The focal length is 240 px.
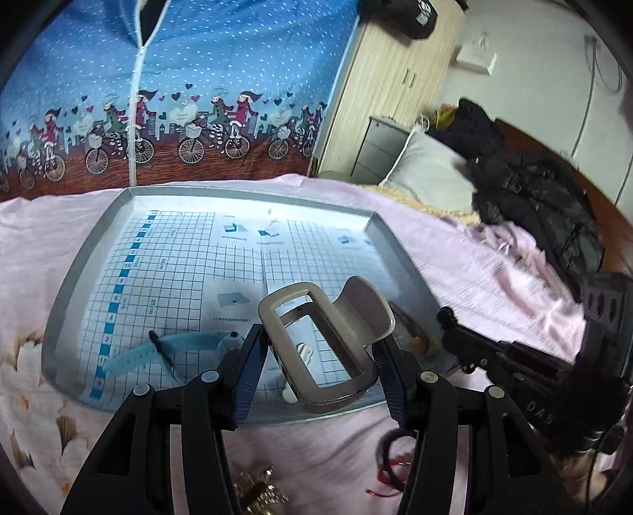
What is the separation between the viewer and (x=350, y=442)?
139 millimetres

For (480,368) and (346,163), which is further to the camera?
(346,163)

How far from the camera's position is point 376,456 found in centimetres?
13.3

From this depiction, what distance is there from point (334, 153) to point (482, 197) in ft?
2.404

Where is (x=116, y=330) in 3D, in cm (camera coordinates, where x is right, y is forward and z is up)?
(-16.0, 13.9, -5.0)

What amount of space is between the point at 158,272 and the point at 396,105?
132.2 centimetres

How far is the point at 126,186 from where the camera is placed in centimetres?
62.8

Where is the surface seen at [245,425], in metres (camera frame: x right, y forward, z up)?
(-0.048, 0.132, -0.105)

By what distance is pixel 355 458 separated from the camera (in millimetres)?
130

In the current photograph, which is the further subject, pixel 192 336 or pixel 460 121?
pixel 460 121

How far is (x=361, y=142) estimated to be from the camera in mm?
1119

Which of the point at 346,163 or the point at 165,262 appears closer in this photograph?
the point at 165,262

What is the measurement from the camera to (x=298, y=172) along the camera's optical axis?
3.485 ft

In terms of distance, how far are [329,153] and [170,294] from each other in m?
1.101

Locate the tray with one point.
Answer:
(78, 273)

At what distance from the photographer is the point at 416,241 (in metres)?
0.373

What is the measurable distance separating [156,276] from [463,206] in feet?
2.626

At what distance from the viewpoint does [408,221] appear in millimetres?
397
